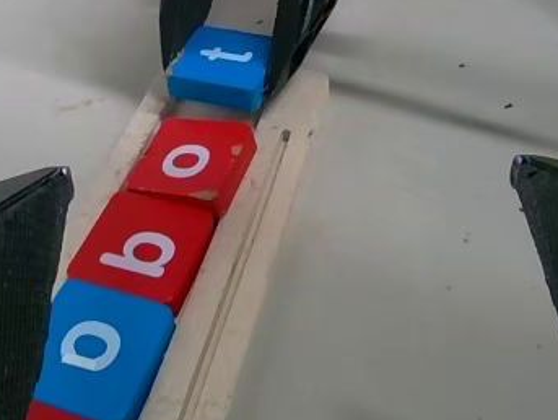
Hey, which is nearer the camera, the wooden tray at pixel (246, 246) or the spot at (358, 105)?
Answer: The wooden tray at pixel (246, 246) is closer to the camera.
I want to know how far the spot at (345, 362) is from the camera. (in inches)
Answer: About 6.3 inches.
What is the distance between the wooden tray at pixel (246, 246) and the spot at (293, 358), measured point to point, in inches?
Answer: They're about 1.4 inches apart.
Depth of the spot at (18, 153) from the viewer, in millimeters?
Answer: About 209 millimeters from the camera.
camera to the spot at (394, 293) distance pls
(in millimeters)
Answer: The depth is 172 millimeters.
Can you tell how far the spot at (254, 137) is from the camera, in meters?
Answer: Close to 0.206 meters.
